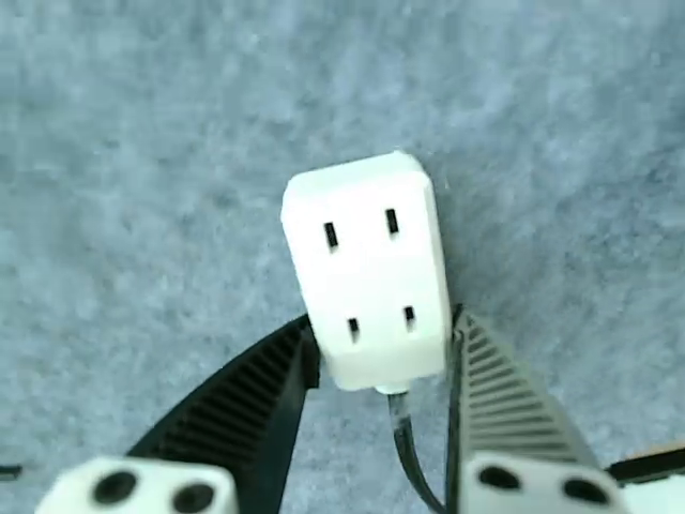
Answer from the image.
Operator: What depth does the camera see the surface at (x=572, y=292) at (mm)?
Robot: 128 millimetres.
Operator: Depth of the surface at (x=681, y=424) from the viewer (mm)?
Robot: It's roughly 160 millimetres from the lens.
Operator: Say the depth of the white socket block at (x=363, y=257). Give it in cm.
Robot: About 9.9 centimetres from the camera.
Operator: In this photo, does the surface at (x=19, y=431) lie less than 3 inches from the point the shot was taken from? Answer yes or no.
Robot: no
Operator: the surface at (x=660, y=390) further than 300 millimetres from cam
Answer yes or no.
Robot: no
